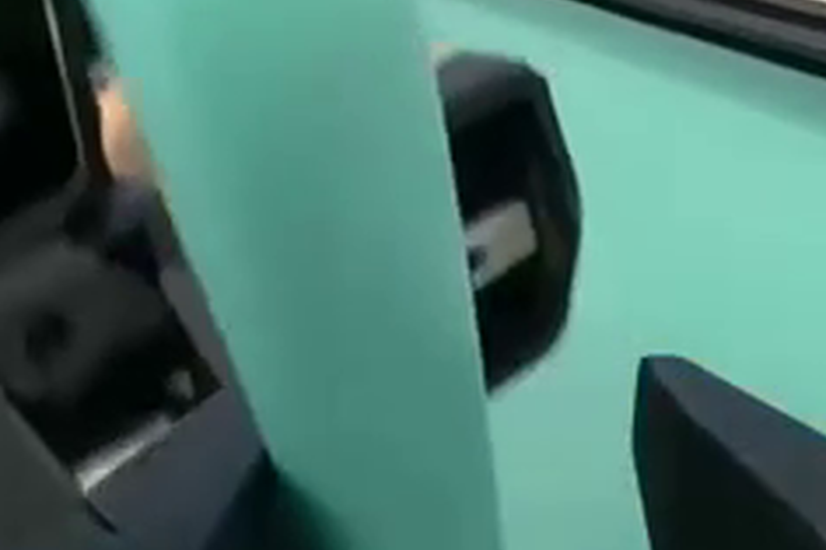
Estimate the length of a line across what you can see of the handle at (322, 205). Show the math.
Actual size ≈ 1.8 cm
Endpoints: (190, 257), (448, 157)
Apparent size = √((448 - 190)² + (257 - 157)²) = 277 px
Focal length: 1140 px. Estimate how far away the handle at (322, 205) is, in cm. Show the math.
Depth = focal length × actual size / apparent size = 1140 × 1.8 / 277 = 7.4 cm
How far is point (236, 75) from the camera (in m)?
0.066
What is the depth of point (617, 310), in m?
0.398
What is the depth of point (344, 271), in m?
0.073
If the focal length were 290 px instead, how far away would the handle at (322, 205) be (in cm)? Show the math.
Depth = focal length × actual size / apparent size = 290 × 1.8 / 277 = 1.9 cm
